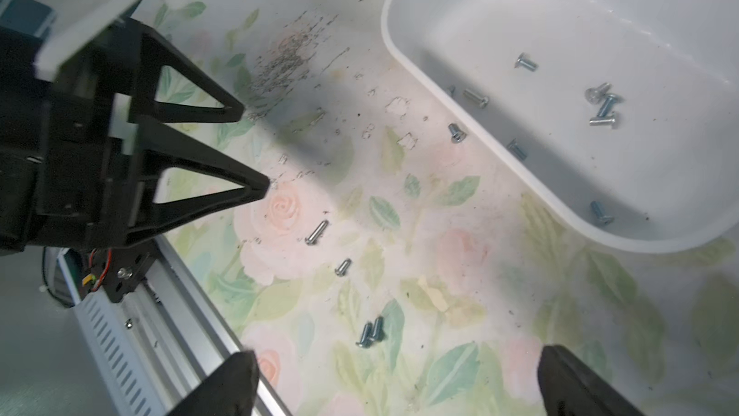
**How long is a straight line from the fingertips to the small screw at (523, 61)? Roughly is fine.**
245 mm.

